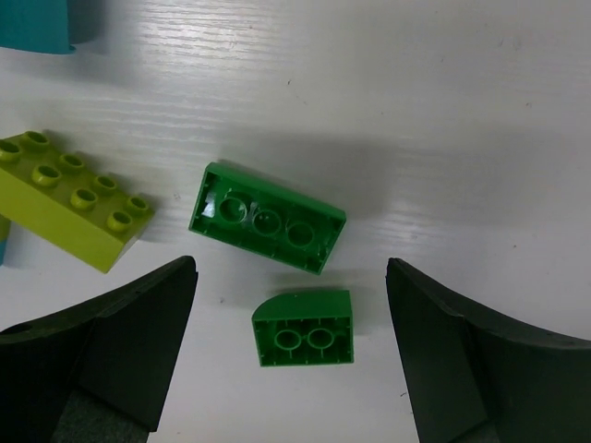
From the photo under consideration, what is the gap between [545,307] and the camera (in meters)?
0.19

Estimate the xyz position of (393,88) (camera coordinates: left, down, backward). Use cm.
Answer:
(-3.6, -5.3, -14.5)

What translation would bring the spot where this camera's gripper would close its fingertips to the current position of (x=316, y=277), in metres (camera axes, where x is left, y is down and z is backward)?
(-0.012, 0.011, -0.036)

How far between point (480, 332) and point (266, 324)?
11.8cm

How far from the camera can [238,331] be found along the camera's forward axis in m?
0.20

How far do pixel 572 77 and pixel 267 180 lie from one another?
13.0 cm

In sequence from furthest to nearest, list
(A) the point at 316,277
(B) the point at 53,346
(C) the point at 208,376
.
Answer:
(C) the point at 208,376 → (A) the point at 316,277 → (B) the point at 53,346

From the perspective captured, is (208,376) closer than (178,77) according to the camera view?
No

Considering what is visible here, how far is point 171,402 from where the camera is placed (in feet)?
0.76

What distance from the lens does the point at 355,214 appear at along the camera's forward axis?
0.17 metres

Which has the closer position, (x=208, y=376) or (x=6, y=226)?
(x=6, y=226)

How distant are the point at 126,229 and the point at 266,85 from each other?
8.2cm

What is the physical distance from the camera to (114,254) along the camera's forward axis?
147 millimetres

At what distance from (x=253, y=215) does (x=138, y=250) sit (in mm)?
67

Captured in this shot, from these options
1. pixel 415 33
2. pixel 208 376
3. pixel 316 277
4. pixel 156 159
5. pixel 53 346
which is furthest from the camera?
pixel 208 376

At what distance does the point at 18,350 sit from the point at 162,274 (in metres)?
0.06

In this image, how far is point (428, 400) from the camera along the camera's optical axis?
0.10m

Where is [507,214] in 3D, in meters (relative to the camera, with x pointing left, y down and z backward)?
(-0.095, -0.002, -0.167)

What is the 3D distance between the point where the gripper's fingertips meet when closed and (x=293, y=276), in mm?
38

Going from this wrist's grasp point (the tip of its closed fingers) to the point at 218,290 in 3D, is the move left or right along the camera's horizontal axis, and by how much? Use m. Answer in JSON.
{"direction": "left", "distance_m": 0.039}

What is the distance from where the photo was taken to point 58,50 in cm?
12.2

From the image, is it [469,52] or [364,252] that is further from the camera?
[364,252]

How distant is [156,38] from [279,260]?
10.4 cm

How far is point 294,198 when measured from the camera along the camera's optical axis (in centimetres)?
15.7

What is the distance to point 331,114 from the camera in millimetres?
151

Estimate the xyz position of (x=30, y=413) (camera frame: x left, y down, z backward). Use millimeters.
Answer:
(49, 35, -64)

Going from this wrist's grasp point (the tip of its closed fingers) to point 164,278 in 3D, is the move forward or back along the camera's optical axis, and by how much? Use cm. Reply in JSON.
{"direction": "back", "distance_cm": 3.2}
